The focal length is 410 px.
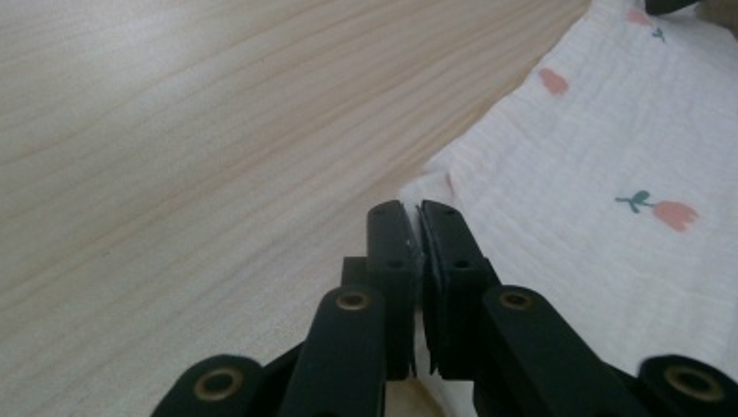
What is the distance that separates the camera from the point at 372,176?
0.455 ft

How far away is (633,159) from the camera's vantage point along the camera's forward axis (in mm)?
170

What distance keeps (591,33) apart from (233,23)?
0.594ft

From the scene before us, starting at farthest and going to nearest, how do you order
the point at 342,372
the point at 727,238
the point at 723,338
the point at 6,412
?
the point at 727,238, the point at 723,338, the point at 6,412, the point at 342,372

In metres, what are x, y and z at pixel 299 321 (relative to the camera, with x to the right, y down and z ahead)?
(-0.019, 0.030, 0.110)

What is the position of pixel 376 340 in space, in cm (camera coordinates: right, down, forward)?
(0.1, 2.0, 6.1)

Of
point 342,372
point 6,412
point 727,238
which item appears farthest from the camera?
point 727,238

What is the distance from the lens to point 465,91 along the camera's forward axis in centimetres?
17.0

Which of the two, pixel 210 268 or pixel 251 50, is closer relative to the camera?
pixel 210 268

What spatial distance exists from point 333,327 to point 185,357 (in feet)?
0.182

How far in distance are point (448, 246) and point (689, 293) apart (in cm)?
11.3

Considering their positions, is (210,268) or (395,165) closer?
(210,268)

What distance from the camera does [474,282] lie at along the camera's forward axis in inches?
2.97

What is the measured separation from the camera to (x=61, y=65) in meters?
0.137

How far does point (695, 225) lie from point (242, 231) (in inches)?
6.63

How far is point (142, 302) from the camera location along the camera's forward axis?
104 millimetres

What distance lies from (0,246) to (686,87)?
0.284 meters

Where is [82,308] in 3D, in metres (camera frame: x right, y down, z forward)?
(-0.071, 0.025, 0.101)

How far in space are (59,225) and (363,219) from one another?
0.275 ft

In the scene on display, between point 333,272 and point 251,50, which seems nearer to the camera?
point 333,272

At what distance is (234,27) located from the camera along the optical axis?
16.2cm

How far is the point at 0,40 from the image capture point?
0.449 feet

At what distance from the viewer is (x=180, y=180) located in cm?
12.4
